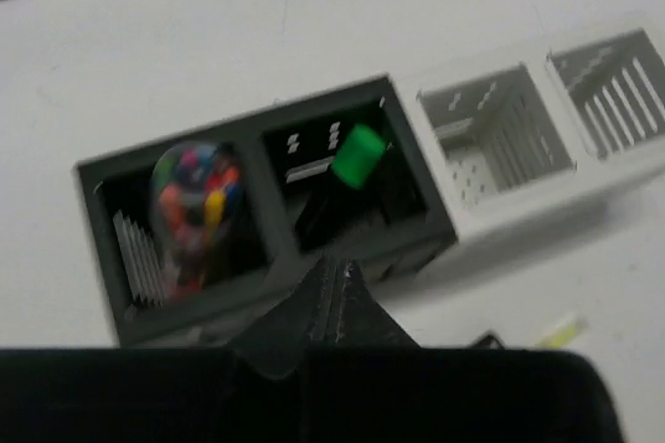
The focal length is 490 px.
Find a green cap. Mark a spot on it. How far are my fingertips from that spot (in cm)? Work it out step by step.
Where the fingertips would meet: at (339, 269), depth ≈ 14.9 cm
Green cap: at (361, 150), depth ≈ 30.3 cm
Ahead = object depth - fingertip depth = 30.3 - 14.9 = 15.4 cm
Right of the fingertips ≈ 0.8 cm
Down from the fingertips ≈ -5.6 cm
Straight-line distance = √(ahead² + right² + down²) = √(15.4² + 0.8² + (-5.6)²) = 16.4 cm
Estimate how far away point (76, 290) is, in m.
0.369
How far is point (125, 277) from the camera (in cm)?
25.6
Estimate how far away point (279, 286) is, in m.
0.257
